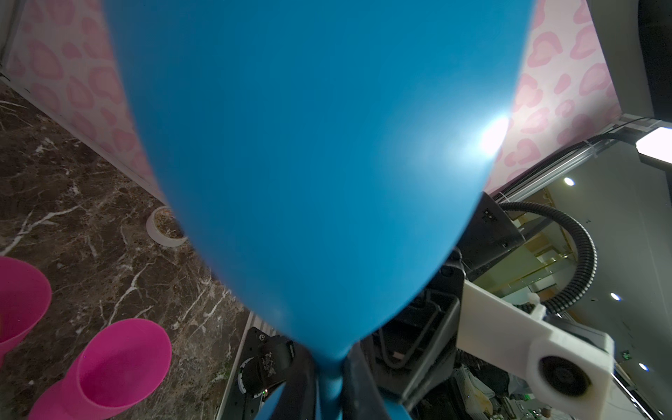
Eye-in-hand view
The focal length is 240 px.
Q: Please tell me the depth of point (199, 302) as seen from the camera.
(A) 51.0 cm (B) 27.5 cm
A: A
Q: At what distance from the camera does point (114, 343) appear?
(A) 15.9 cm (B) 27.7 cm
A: B
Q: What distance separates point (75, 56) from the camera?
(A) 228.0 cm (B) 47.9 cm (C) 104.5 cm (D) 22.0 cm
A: B
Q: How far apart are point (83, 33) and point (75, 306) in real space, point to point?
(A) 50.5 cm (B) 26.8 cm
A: A
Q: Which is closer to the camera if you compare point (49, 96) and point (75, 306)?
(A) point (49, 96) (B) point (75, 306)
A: B
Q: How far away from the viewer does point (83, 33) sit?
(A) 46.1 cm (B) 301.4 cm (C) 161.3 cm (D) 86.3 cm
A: A
